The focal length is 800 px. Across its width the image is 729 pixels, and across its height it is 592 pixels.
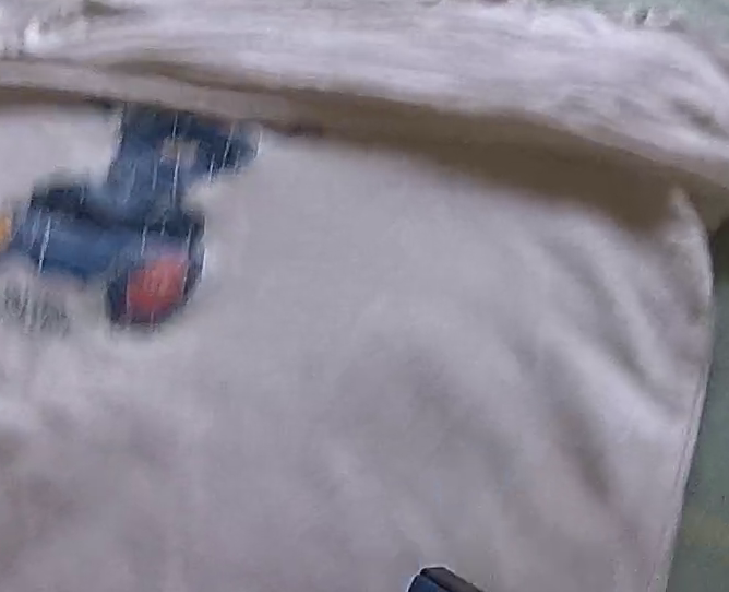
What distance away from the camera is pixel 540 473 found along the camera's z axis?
213mm

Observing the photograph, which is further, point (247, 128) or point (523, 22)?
point (523, 22)

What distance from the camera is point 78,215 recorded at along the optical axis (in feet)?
0.983

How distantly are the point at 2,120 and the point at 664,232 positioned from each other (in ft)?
0.969

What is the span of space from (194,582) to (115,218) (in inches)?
6.14

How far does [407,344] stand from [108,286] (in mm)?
105

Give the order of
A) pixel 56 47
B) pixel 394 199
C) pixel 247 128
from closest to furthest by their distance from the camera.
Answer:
pixel 394 199 → pixel 247 128 → pixel 56 47

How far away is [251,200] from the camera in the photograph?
30.2 centimetres

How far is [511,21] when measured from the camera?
401 millimetres

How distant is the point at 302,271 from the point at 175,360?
0.054m

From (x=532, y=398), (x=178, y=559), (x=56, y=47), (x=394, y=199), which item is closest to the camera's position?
(x=178, y=559)

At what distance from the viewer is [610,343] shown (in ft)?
0.795

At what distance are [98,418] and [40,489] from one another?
0.028 metres

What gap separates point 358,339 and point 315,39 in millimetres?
191

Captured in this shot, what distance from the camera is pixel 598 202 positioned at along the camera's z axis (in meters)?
0.290

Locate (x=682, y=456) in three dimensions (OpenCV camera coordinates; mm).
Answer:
(90, 41, 212)

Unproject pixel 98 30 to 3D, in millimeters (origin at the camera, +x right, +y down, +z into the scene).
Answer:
(-138, -149, 414)

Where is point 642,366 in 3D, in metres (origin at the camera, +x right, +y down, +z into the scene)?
(0.085, 0.019, 0.235)

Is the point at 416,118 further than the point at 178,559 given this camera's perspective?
Yes

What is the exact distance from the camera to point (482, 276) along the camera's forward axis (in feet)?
0.875

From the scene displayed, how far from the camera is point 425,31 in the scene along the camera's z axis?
1.276 ft

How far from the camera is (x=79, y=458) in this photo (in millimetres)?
217

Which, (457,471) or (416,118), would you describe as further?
(416,118)
